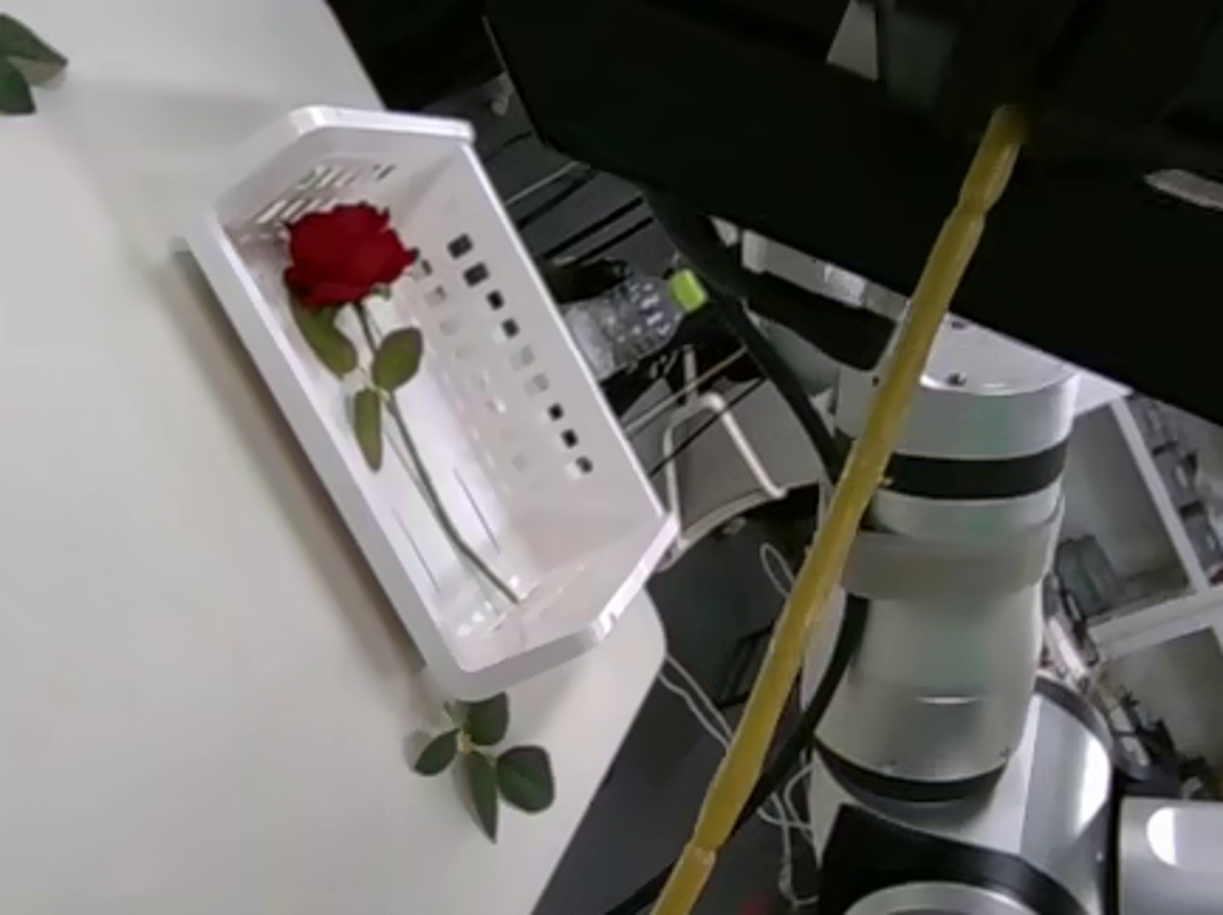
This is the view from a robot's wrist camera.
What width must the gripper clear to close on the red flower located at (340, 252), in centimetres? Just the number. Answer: 8.2
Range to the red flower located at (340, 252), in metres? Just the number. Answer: 0.722
